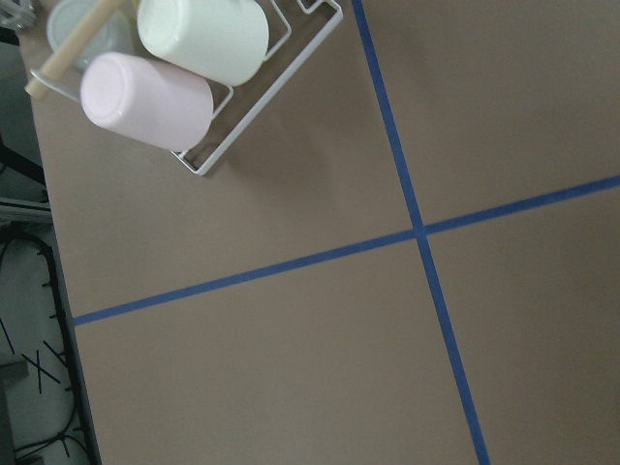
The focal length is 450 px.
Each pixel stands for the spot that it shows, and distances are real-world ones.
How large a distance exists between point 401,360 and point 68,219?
15.83 inches

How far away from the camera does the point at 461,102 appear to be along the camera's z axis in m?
0.43

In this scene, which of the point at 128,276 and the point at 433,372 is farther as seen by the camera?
the point at 128,276

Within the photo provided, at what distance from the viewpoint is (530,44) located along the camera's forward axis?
417 mm

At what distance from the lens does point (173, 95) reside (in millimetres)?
358

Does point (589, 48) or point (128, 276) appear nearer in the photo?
point (589, 48)

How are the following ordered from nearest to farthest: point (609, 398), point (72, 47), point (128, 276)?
point (72, 47) < point (609, 398) < point (128, 276)

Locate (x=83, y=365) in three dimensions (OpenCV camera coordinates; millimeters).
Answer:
(-256, 147, 507)

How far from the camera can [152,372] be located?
49.1 cm

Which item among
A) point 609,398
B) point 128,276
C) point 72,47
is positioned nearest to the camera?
point 72,47

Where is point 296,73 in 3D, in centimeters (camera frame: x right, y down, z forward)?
(-1.4, -16.8, 46.6)

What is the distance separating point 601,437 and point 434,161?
0.29m

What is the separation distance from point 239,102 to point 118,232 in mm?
199

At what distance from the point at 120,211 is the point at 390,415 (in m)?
0.36

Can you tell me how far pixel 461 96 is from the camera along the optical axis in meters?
0.43

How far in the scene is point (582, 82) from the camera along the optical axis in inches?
16.01

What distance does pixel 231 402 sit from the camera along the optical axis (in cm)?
47.1

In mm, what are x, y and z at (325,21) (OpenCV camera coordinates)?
(15, -216, 456)

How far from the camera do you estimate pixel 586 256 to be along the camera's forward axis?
0.40 m

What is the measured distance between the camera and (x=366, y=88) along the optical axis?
1.474 ft

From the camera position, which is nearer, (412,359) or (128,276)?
(412,359)

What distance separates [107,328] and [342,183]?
12.12 inches

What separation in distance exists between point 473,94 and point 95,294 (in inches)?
17.82
